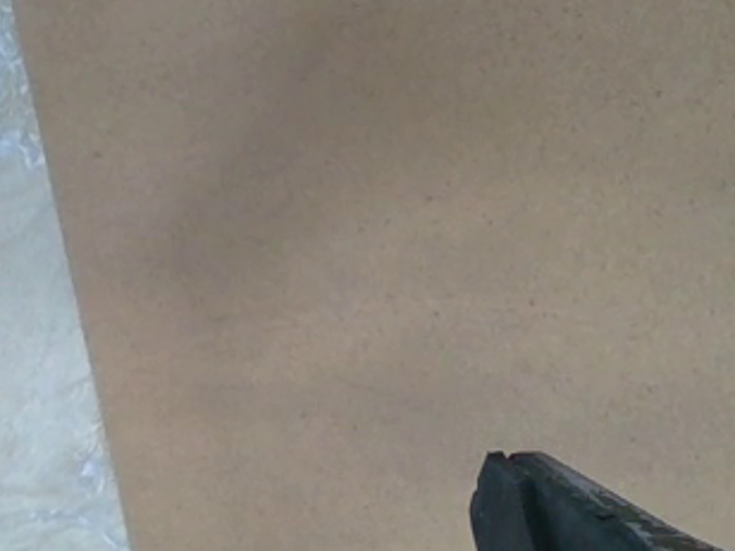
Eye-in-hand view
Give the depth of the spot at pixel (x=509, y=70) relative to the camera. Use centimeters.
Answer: 21 centimeters.
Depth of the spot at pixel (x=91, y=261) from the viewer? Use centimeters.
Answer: 23 centimeters.
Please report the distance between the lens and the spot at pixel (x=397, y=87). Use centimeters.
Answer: 21 centimeters.
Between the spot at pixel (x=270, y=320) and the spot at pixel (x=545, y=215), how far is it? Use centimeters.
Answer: 6 centimeters.
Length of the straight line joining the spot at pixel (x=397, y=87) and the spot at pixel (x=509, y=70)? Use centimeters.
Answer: 2 centimeters.
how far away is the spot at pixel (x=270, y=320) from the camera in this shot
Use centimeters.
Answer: 23 centimeters.
